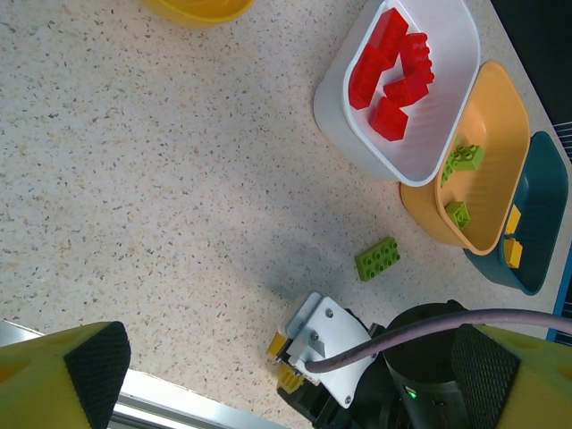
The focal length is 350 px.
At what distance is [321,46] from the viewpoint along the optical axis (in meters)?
0.377

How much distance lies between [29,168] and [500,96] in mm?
572

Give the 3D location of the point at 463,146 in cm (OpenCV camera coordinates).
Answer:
(27.0, -10.3, 52.6)

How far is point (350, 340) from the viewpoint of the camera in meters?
0.263

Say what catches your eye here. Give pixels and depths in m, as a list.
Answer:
- green brick (375, 257): 0.412 m

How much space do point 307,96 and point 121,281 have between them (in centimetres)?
25.4

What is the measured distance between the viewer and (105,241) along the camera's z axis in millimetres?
266

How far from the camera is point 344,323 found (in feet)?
0.863

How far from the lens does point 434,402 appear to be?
176 mm

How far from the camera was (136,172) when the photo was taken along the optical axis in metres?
0.277

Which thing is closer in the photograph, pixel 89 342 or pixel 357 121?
pixel 89 342

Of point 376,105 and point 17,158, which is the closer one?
point 17,158

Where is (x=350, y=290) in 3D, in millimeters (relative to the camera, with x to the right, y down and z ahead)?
(76, 90, 408)

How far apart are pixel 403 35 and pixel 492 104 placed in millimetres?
205

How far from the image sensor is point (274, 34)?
0.345 meters

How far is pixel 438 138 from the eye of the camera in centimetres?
40.9

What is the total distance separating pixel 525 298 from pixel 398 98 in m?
0.505
